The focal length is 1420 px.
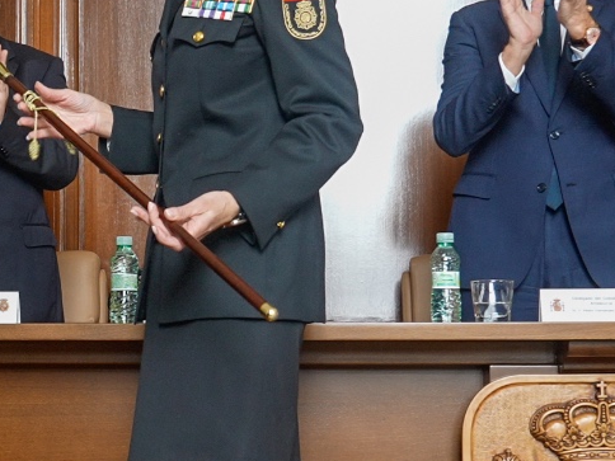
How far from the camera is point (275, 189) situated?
1.91 m

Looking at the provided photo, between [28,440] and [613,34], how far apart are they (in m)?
1.49

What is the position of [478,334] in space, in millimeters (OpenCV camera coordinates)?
(286, 179, 2520)

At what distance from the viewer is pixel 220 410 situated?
76.2 inches

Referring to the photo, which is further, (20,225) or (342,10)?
(342,10)

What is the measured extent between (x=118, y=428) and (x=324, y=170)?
0.92m

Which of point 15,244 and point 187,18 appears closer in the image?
point 187,18

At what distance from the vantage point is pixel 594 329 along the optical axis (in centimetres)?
250

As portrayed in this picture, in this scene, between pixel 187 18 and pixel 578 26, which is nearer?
pixel 187 18

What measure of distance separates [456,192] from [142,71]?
4.84 feet

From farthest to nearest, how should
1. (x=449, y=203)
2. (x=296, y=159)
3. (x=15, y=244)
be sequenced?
(x=449, y=203) > (x=15, y=244) > (x=296, y=159)

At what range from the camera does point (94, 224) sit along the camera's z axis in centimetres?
426

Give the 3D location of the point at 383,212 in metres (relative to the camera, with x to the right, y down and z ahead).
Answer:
(0.22, -0.05, 4.35)

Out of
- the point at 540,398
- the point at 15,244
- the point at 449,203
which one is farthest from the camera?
the point at 449,203

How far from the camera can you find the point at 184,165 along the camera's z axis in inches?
79.8

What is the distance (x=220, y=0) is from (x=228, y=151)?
21cm

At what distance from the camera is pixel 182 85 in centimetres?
206

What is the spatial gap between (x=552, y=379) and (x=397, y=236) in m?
1.85

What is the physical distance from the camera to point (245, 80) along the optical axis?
2.03 meters

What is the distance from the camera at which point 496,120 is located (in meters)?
3.06

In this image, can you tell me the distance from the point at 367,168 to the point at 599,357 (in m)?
1.90

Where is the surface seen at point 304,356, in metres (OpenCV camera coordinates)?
(-0.01, 0.23, 2.59)

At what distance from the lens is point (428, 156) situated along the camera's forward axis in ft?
14.4
